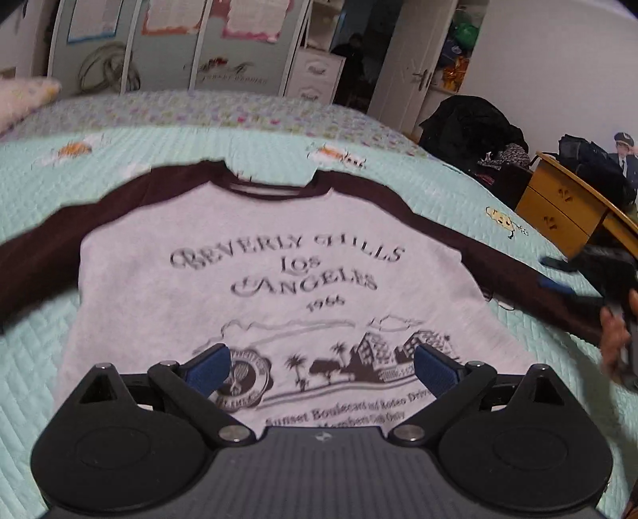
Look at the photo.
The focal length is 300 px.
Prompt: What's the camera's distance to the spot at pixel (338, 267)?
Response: 29.1 cm

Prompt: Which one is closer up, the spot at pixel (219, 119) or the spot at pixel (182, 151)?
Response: the spot at pixel (182, 151)

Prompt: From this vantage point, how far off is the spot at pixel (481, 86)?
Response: 179.0 cm

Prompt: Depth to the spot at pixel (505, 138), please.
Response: 147.4 cm

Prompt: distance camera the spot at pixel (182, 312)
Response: 19.9 cm

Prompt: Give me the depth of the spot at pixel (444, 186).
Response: 67.2 cm

